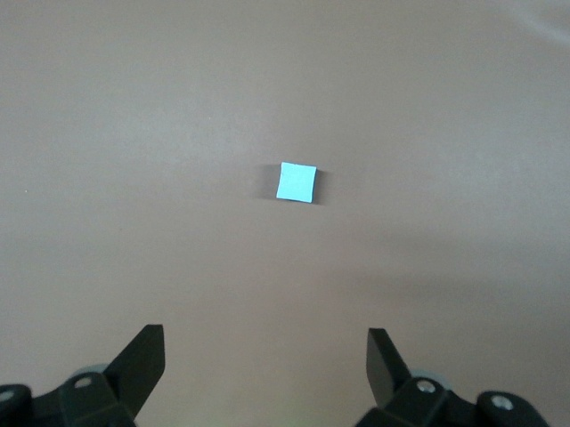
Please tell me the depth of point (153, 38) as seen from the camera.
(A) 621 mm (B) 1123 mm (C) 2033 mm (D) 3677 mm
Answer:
(A)
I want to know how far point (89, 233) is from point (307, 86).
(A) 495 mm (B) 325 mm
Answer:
(A)
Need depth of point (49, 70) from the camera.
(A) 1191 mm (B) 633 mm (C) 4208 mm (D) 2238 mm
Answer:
(B)
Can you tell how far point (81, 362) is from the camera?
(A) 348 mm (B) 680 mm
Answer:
(B)
